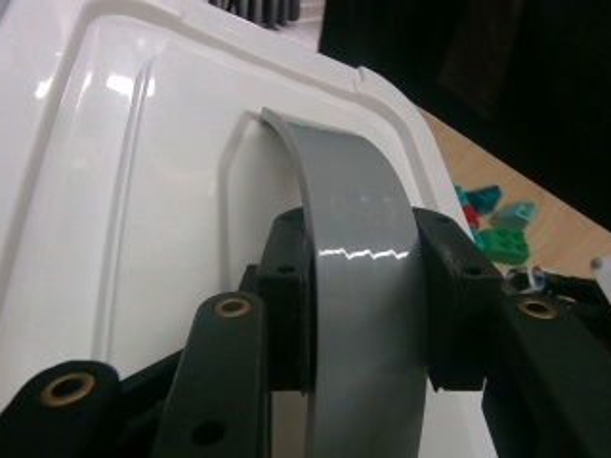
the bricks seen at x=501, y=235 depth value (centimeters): 41.9
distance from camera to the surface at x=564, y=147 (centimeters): 115.1
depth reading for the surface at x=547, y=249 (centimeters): 44.0
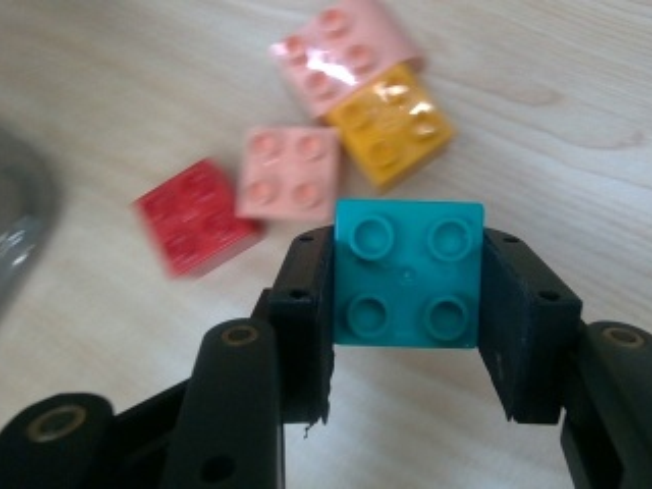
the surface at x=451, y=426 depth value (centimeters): 15.7
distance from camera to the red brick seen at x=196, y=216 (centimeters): 16.1
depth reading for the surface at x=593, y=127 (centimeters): 15.7
